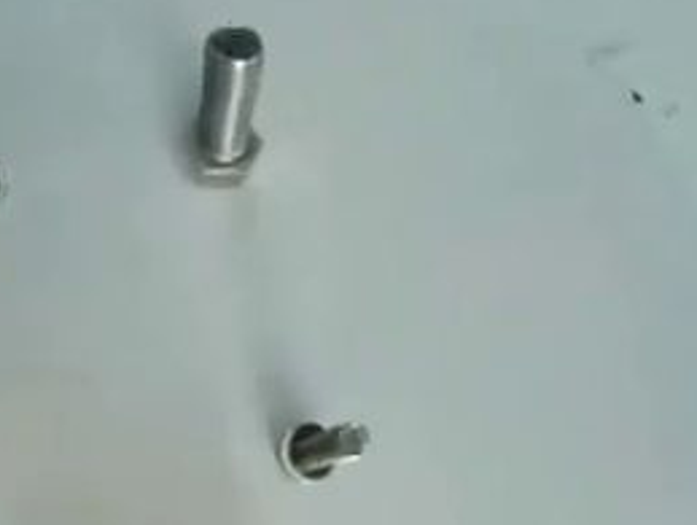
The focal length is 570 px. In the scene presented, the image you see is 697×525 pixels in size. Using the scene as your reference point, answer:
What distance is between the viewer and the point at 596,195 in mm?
281

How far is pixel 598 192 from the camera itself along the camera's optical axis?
0.283m

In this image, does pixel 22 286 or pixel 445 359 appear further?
pixel 445 359

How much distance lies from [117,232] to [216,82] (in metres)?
0.070

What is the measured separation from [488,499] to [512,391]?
0.044 meters

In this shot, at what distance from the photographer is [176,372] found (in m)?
0.187

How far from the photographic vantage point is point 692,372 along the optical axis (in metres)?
0.263

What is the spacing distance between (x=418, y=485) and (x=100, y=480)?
113 millimetres

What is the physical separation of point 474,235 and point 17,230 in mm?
186

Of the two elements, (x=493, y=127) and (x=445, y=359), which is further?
(x=493, y=127)

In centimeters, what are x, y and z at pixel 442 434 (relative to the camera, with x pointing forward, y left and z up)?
(20.7, -3.7, -6.3)

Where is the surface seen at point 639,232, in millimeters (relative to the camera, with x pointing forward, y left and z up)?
(283, -159, 20)

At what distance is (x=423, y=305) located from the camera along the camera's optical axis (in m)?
0.225

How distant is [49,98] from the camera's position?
21.5 centimetres

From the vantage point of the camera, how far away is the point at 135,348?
0.186m

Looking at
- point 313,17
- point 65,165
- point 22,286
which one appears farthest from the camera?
point 313,17

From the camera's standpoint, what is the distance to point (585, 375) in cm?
23.8
